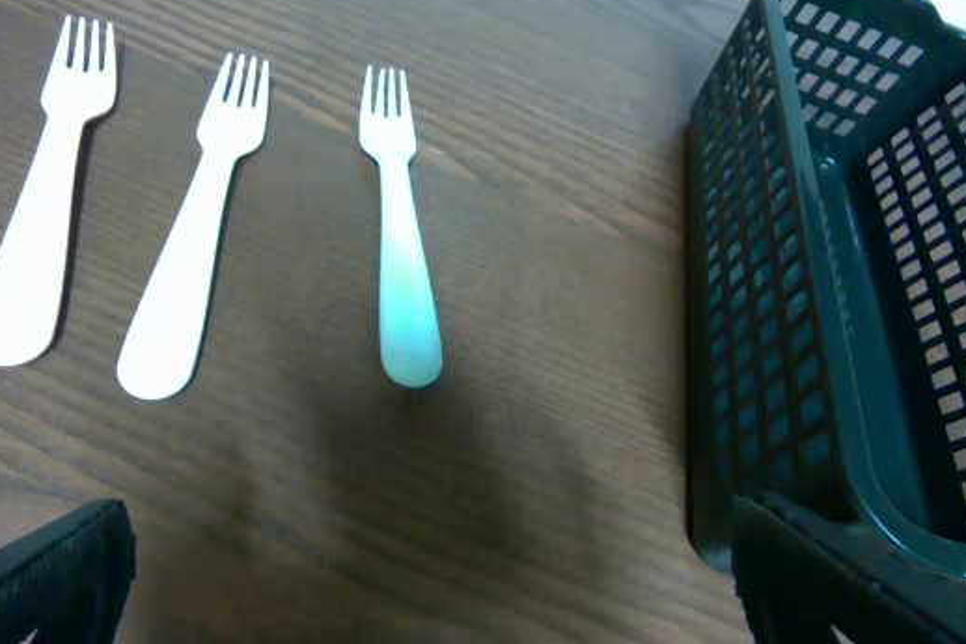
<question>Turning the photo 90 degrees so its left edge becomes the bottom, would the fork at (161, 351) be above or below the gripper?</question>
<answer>below</answer>
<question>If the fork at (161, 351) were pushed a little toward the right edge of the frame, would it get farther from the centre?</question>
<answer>no</answer>
